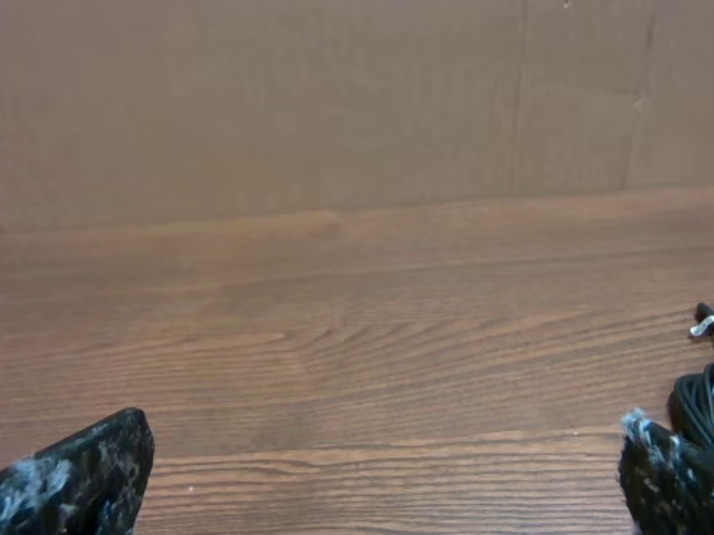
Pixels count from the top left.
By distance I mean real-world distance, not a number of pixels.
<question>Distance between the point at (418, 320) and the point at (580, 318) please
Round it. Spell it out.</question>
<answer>thirteen centimetres</answer>
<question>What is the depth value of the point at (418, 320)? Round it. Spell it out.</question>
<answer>forty-one centimetres</answer>
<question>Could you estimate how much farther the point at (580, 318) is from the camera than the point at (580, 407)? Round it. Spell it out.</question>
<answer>eight centimetres</answer>
